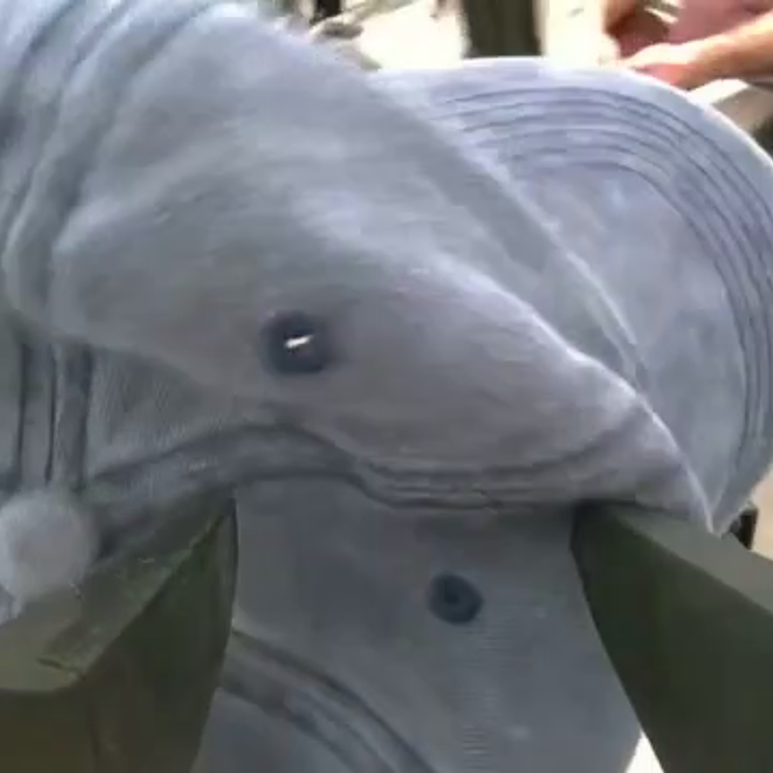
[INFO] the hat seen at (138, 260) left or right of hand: left
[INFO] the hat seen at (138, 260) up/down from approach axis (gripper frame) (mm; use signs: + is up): 41
